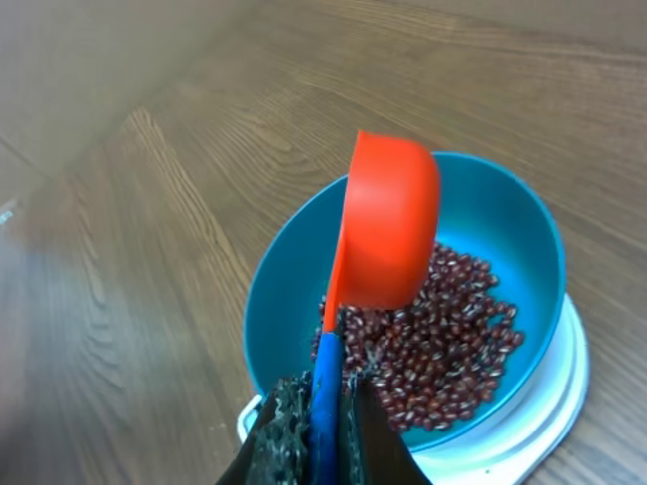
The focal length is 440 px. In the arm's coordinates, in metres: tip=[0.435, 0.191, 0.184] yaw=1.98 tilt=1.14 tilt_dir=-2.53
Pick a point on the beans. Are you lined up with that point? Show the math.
Beans: at (444, 352)
Where the gripper would land, going straight down: (338, 401)
Offset right in the picture ≈ 0.001 m
Offset up in the picture ≈ 0.068 m
Picture right, in the arm's axes = (cos(yaw), sin(yaw)) = (cos(1.98), sin(1.98)) = (-0.398, 0.917)
Picture up, in the arm's axes = (-sin(yaw), cos(yaw)) = (-0.917, -0.398)
Move = offset right × picture right + offset up × picture up = 0.001 × (-0.398, 0.917) + 0.068 × (-0.917, -0.398) = (-0.063, -0.026) m
New position = tip + move = (0.435, 0.191) + (-0.063, -0.026) = (0.372, 0.165) m
Distance to move = √((-0.063)² + (-0.026)²) = 0.068 m
Lined up (within 0.02 m)? 0.068 ≥ 0.02, so no
